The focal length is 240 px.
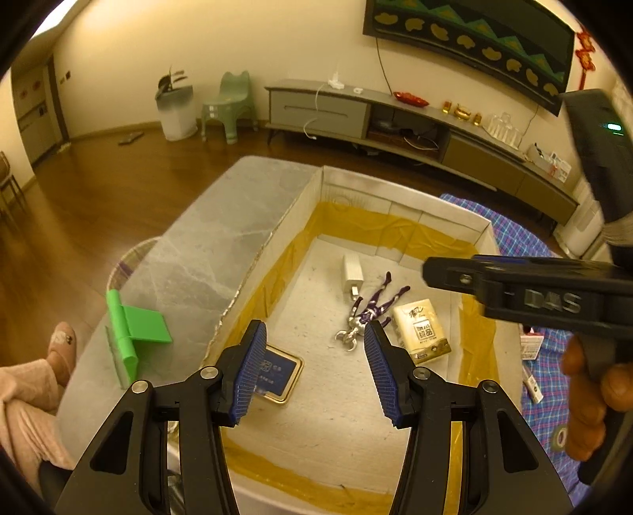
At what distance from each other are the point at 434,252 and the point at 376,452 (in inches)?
10.03

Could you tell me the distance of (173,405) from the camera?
0.06 meters

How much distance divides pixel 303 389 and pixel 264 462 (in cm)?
8.9

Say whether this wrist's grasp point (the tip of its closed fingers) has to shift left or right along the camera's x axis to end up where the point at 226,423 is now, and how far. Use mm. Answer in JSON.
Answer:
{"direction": "left", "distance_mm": 28}

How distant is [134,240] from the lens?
965 mm

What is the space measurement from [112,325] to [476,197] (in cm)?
180.5

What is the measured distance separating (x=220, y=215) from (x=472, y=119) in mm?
1724

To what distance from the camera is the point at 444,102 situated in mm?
1194

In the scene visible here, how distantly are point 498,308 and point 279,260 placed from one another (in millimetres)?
188

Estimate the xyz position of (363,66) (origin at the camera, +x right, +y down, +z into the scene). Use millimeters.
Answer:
(334, -1285, 1190)

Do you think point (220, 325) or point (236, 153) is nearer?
point (220, 325)

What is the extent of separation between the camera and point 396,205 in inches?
10.79

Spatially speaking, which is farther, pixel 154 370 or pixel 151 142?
pixel 151 142

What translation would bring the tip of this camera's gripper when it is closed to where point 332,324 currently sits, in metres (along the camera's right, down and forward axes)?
(0.023, 0.036, 0.147)

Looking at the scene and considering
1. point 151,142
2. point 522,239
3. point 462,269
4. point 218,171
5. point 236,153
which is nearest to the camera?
point 462,269

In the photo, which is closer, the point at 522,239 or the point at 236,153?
the point at 522,239

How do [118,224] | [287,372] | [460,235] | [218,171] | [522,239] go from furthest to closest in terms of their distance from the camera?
[218,171], [118,224], [522,239], [460,235], [287,372]

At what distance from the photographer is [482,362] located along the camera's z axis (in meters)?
0.18

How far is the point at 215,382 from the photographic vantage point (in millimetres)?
72

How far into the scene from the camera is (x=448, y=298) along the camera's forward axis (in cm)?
30.6

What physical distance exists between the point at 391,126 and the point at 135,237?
1603 millimetres

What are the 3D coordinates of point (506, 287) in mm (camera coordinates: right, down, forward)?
(71, 9, 68)

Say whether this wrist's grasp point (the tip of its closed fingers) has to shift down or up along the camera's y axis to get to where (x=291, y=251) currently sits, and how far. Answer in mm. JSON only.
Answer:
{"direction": "up", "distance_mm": 47}

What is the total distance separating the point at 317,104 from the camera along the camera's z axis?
121.2 cm

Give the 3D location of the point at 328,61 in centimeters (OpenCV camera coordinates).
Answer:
(10.4, -134.6, 122.6)

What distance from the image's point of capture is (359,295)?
30.4 centimetres

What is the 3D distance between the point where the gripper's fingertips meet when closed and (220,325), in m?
0.06
